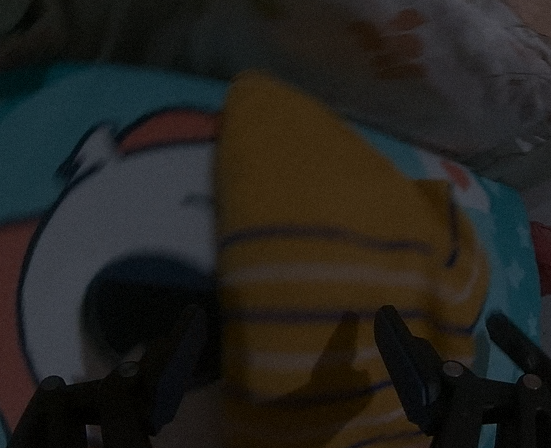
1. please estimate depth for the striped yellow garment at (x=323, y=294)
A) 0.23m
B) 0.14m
B
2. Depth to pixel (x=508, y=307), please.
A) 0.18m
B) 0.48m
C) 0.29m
C
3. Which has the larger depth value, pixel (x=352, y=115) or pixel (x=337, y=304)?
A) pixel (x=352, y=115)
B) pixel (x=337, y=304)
A
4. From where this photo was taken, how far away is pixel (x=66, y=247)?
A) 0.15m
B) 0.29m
A
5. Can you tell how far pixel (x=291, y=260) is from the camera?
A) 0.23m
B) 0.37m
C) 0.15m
C
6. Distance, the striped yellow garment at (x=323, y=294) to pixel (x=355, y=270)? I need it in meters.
0.02m
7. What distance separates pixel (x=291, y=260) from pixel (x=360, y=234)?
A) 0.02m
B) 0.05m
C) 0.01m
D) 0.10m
B
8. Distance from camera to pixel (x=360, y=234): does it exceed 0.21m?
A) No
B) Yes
A
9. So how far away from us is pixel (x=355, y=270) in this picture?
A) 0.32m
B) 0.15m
B
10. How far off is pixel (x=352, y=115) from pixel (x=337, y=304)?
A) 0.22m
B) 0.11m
A
